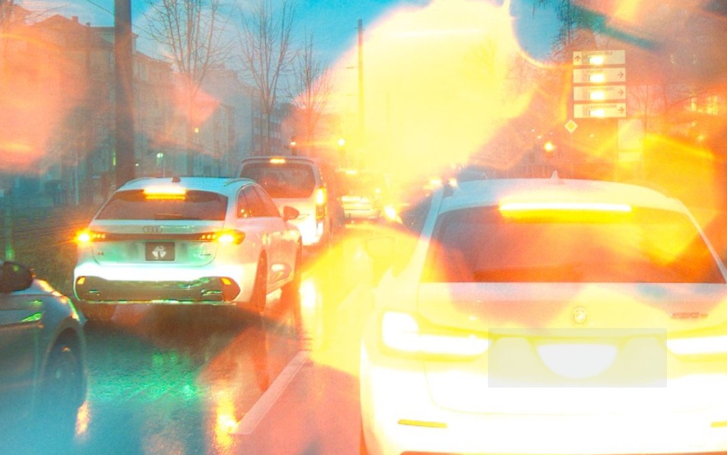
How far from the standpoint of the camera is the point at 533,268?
4.23m

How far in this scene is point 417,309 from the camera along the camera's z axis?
429cm

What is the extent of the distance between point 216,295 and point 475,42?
26189mm

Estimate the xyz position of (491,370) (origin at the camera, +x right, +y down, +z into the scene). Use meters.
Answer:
(0.51, 0.54, 4.22)

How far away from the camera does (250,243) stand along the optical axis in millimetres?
10961

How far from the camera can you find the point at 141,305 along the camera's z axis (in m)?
10.6

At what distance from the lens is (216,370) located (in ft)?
35.0

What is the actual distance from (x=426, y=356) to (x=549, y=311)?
1.68 ft

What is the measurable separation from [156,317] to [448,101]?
26.1m

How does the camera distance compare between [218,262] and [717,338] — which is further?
[218,262]

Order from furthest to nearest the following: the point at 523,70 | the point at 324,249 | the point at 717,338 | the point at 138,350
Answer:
the point at 523,70
the point at 324,249
the point at 138,350
the point at 717,338

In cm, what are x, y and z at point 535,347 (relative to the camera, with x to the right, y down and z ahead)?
(69, 46, 423)

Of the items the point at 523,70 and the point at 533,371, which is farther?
the point at 523,70

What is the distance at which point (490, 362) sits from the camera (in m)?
4.19

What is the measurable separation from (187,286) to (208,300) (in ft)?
0.83

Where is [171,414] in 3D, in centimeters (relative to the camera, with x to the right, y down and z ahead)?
(-184, 171, 1065)

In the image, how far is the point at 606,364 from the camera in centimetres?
417

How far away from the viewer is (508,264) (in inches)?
167

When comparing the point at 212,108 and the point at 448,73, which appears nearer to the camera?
the point at 212,108

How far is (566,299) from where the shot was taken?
419 centimetres

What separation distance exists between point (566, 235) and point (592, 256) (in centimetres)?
13

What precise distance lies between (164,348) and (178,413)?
617 millimetres

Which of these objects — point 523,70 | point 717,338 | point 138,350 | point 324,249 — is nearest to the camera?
point 717,338
